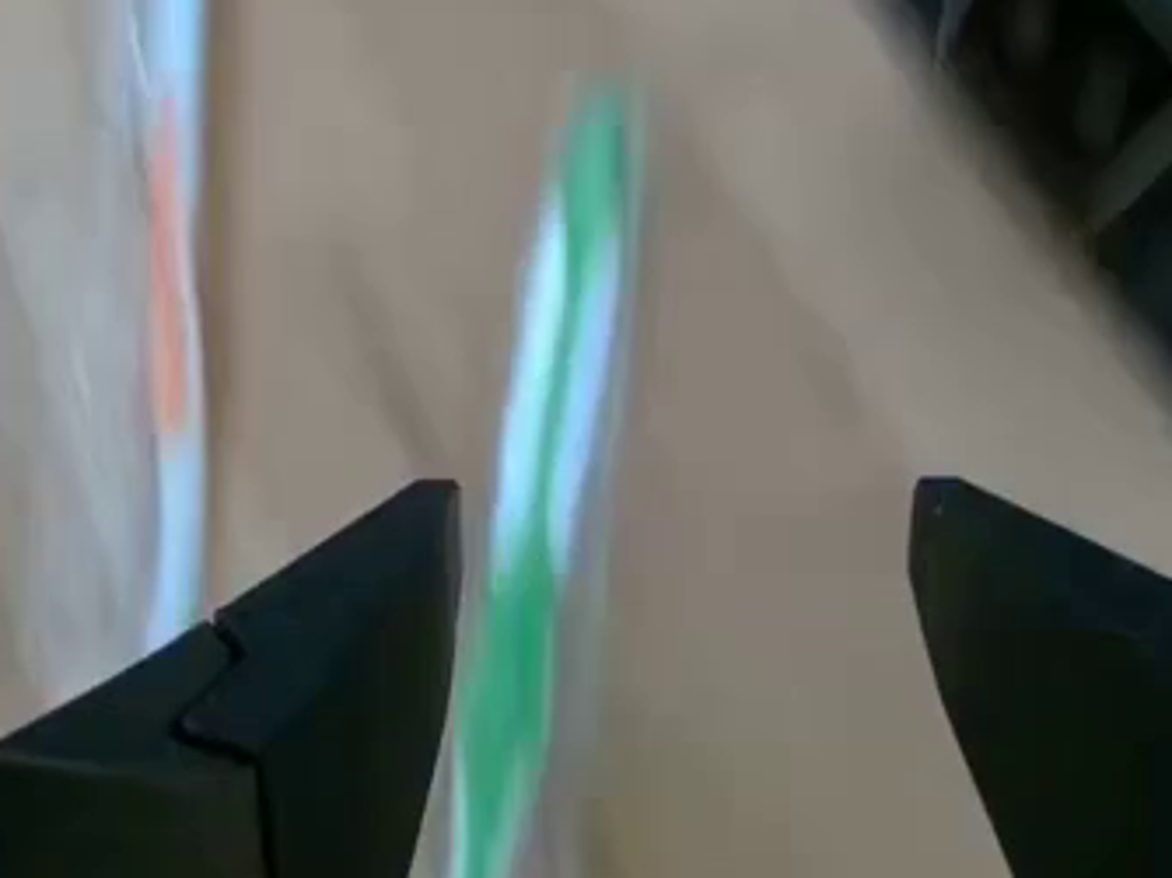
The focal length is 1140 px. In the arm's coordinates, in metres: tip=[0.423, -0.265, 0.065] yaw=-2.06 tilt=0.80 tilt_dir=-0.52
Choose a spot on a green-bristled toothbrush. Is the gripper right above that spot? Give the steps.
Green-bristled toothbrush: at (547, 550)
Where the gripper would land: (636, 640)
Offset right in the image ≈ -0.013 m
Offset up in the image ≈ 0.014 m
Image right, in the arm's axes = (cos(yaw), sin(yaw)) = (cos(-2.06), sin(-2.06)) = (-0.470, -0.883)
Image up, in the arm's axes = (-sin(yaw), cos(yaw)) = (0.883, -0.470)
Move = offset right × image right + offset up × image up = -0.013 × (-0.470, -0.883) + 0.014 × (0.883, -0.470) = (0.018, 0.005) m
New position = tip + move = (0.423, -0.265) + (0.018, 0.005) = (0.441, -0.260) m
Length of the move = √(0.018² + 0.005²) = 0.019 m
Lined up (within 0.02 m)? 0.019 < 0.02, so yes
